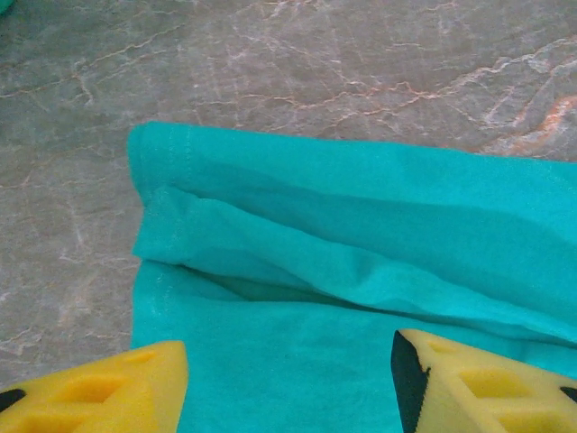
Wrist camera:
Question: How far is the point at (217, 252) from me, looking through this camera? No need to be exact. Don't use digits.
Answer: Fifteen centimetres

Question: Is the gap between the camera and the point at (250, 151) smaller than 30 centimetres?
Answer: Yes

Question: Between the point at (250, 151) and the point at (84, 213), what's the distance? No need to be exact. Don't use digits.
Answer: Eight centimetres

Question: Work out whether the point at (13, 217) or the point at (110, 394) is the more distant one.
Answer: The point at (13, 217)

Question: Give an estimate of the distance between the point at (13, 217) and the point at (110, 394). No need to be exact. Don't use digits.
Answer: Thirteen centimetres

Question: distance from the point at (37, 152) to the point at (257, 349)? No need to be exact. Don't use digits.
Answer: Thirteen centimetres

Question: 20 centimetres — is the point at (84, 213) closer than that to the camera?
Answer: Yes

